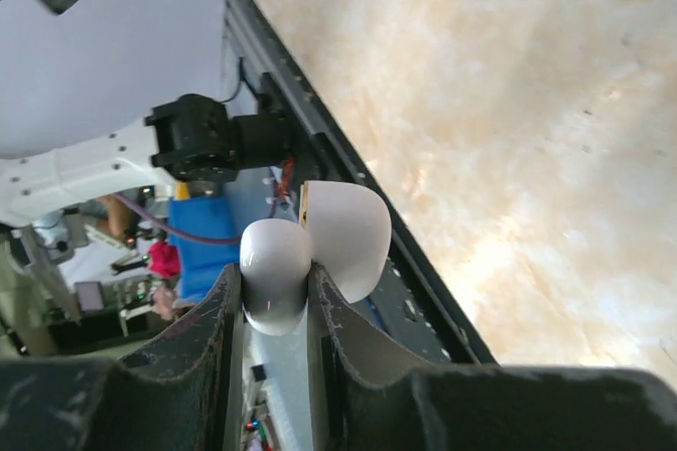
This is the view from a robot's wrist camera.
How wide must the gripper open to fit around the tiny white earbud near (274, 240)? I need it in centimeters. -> Roughly 1.9 cm
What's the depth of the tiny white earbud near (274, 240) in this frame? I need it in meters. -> Roughly 0.127 m
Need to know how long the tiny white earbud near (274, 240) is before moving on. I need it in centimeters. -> Roughly 3.6 cm
